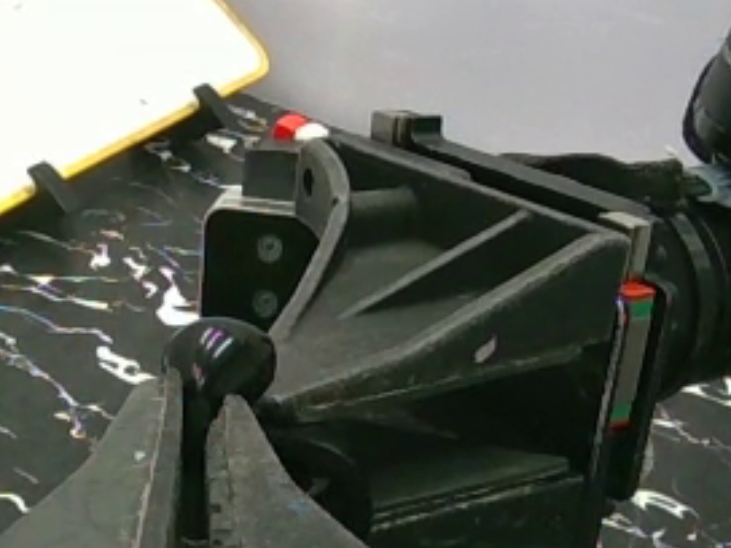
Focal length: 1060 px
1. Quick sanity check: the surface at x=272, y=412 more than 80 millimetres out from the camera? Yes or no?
Yes.
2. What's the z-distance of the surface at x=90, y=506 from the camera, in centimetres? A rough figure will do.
About 10 centimetres from the camera.
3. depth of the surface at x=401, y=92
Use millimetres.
Looks like 723 millimetres.
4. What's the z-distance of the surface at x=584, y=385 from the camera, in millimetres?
Its depth is about 222 millimetres.
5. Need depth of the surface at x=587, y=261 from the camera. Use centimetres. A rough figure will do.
Depth: 21 centimetres.
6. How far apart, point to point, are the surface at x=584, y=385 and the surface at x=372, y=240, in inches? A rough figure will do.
Estimated: 2 inches.
